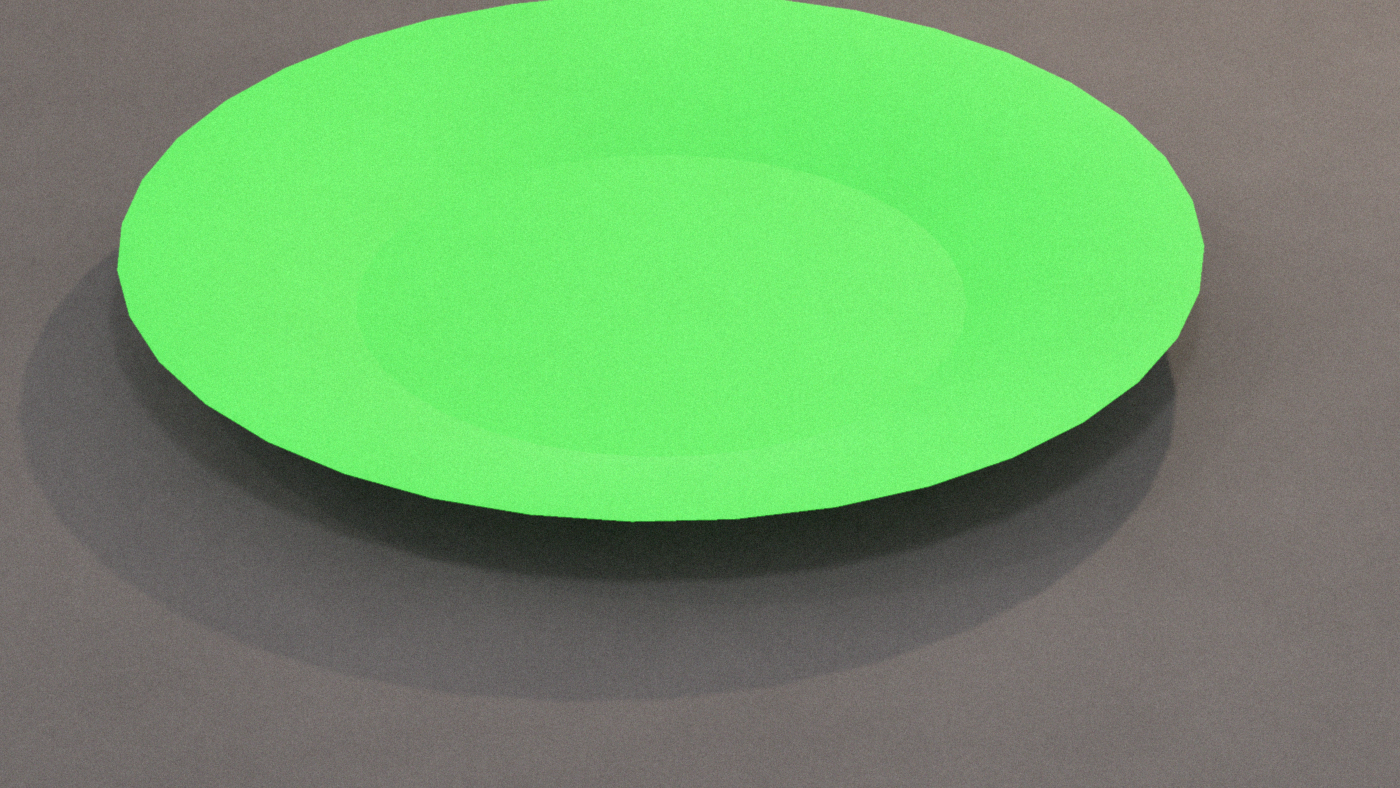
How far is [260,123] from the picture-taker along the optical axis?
0.96 meters

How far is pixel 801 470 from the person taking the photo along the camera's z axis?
33.99 inches

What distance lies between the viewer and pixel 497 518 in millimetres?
874

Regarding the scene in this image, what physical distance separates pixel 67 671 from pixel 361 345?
0.10 m

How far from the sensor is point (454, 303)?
36.46 inches

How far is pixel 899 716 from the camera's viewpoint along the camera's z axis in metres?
0.82

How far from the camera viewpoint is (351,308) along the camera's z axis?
0.92m

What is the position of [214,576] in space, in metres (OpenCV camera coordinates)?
(-0.077, 0.029, 0.859)

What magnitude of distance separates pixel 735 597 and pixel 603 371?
0.07 meters

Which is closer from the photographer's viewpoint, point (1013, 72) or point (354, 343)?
point (354, 343)

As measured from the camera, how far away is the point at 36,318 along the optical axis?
0.93 meters

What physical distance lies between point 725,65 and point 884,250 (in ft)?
0.20

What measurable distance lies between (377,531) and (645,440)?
48mm

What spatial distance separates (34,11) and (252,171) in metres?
0.10

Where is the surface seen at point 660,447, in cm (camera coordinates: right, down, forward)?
(-0.6, 0.9, 88.5)

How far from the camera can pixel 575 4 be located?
996 mm

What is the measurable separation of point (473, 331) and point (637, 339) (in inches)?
1.10

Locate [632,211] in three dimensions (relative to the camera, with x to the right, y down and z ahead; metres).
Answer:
(-0.012, -0.032, 0.954)

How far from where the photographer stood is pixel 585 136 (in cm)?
97.4
